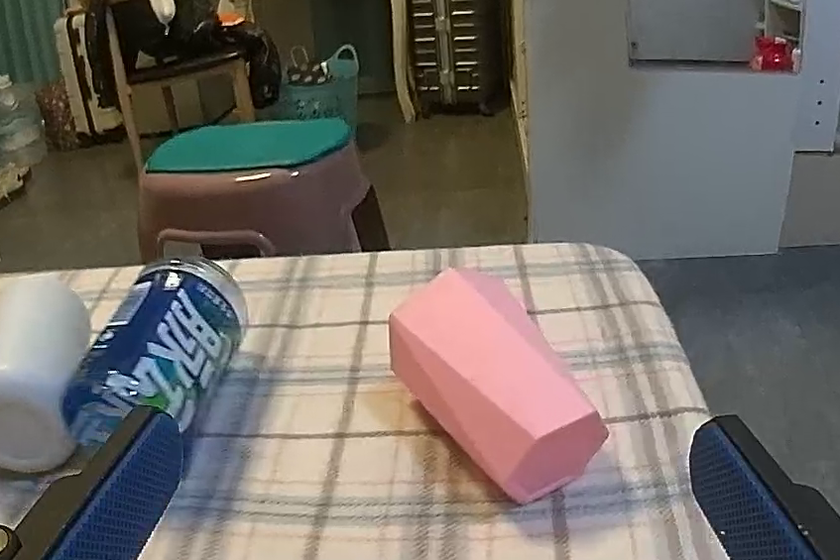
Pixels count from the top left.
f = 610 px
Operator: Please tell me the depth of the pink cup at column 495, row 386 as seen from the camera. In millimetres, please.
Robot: 235 mm
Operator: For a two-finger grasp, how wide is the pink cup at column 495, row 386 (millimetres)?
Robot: 58 mm
